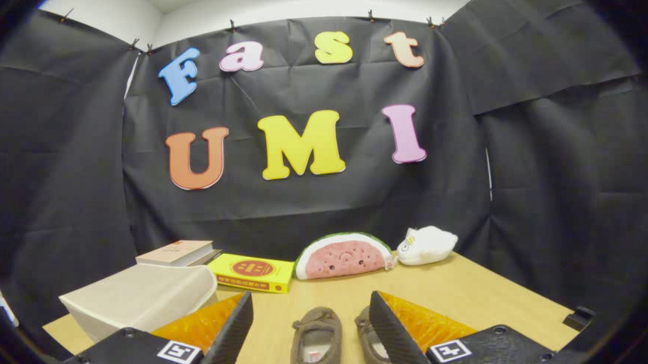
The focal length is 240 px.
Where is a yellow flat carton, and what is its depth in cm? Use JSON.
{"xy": [252, 273], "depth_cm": 62.8}
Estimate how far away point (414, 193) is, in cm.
102.2
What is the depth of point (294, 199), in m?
1.014
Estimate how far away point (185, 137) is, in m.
1.032
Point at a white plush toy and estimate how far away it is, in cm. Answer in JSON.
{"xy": [427, 246], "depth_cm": 66.7}
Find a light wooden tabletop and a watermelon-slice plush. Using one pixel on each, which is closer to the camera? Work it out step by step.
Light wooden tabletop: pixel (489, 295), depth ≈ 40.1 cm
Watermelon-slice plush: pixel (343, 257), depth ≈ 67.9 cm
Depths: 40.1 < 67.9
Closer to the camera: light wooden tabletop
